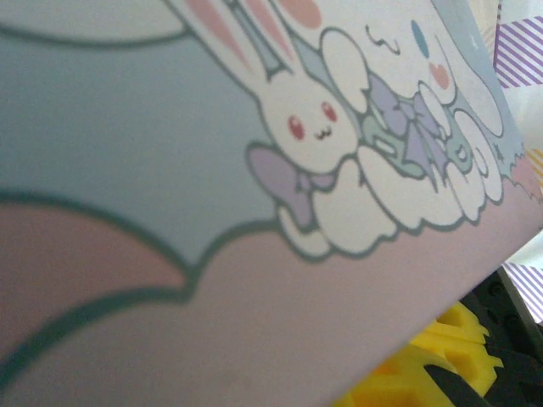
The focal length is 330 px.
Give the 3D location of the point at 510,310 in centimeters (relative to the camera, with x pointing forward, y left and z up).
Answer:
(13.1, -9.7, -4.2)

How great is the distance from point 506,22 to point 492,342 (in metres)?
0.531

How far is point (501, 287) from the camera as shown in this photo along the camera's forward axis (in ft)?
0.453

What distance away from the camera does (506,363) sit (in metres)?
0.109

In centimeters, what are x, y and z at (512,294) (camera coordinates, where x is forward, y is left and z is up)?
(13.7, -10.3, -3.8)

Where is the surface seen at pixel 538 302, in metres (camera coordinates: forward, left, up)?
(0.500, -0.412, -0.148)

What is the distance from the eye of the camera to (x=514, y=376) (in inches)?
4.16

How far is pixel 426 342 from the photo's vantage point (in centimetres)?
10.6

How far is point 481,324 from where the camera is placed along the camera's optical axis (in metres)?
0.123

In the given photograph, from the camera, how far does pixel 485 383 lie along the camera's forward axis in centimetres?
10.0

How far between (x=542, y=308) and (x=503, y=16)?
43.2 cm

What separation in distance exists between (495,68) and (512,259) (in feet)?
0.960

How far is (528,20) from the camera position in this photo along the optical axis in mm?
449

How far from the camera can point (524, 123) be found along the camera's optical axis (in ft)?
1.546

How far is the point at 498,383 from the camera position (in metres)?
0.103
